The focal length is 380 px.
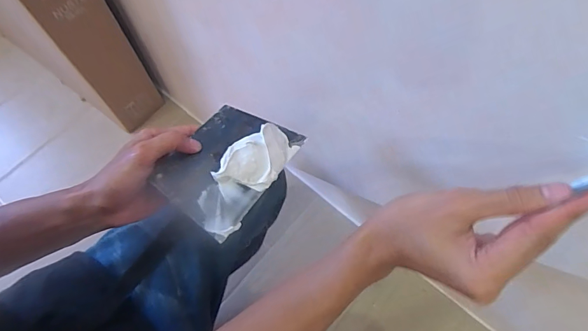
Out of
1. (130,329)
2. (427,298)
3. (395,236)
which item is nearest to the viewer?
(395,236)

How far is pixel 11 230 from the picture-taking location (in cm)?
35.8

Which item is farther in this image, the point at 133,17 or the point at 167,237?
the point at 133,17

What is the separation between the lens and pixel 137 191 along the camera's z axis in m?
0.36

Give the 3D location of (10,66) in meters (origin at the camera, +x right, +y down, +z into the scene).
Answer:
(-0.770, -0.269, 1.041)

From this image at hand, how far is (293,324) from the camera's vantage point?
1.000 feet

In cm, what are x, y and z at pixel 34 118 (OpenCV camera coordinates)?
(-65.2, -11.8, 96.3)

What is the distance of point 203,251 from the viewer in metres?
0.51

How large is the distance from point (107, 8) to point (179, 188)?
51.4 cm

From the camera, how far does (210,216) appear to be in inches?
13.64

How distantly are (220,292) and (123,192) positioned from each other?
8.32 inches

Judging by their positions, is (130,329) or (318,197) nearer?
(130,329)

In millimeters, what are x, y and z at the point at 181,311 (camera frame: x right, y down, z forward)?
(-141, 182, 478)

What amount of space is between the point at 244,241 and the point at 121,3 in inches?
18.71

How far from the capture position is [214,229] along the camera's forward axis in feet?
1.11

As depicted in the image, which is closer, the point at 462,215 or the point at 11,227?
the point at 462,215

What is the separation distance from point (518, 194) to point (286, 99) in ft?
1.39

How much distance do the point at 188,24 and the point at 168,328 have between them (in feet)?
1.51

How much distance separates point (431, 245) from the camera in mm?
259

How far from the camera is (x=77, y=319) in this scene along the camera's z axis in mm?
444

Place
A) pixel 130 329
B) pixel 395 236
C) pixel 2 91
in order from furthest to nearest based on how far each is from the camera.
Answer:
pixel 2 91, pixel 130 329, pixel 395 236

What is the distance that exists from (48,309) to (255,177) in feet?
0.97

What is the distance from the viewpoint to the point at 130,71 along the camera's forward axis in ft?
2.50
